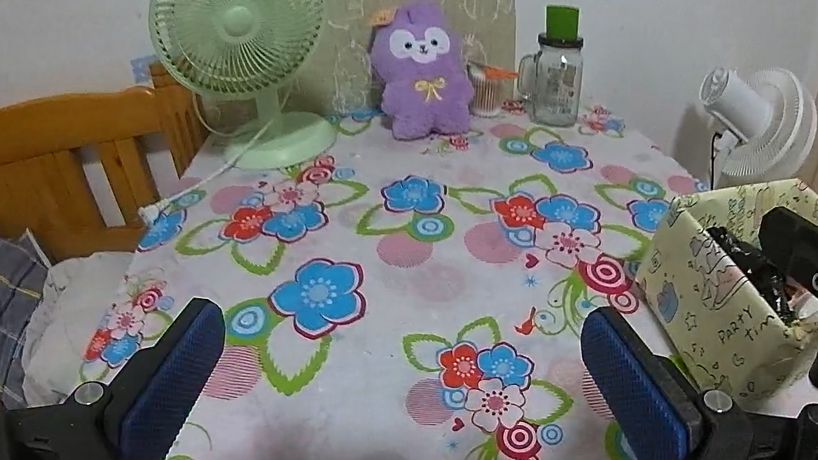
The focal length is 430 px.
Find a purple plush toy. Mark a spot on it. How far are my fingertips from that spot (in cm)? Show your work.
Where the fingertips would meet: at (399, 292), depth ≈ 13.1 cm
Purple plush toy: at (417, 58), depth ≈ 60.6 cm
Forward = object depth - fingertip depth = 60.6 - 13.1 = 47.5 cm
Right of the fingertips ≈ 2.4 cm
Down from the fingertips ≈ -21.0 cm
Distance = √(forward² + right² + down²) = √(47.5² + 2.4² + (-21.0)²) = 52.0 cm
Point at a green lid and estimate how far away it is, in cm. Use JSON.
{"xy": [561, 17], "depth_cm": 57.6}
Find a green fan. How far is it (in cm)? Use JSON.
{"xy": [238, 5], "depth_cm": 42.3}
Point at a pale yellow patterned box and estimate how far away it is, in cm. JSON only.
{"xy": [736, 346], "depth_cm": 19.6}
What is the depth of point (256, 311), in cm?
34.1
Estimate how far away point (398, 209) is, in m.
0.469
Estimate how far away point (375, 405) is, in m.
0.264
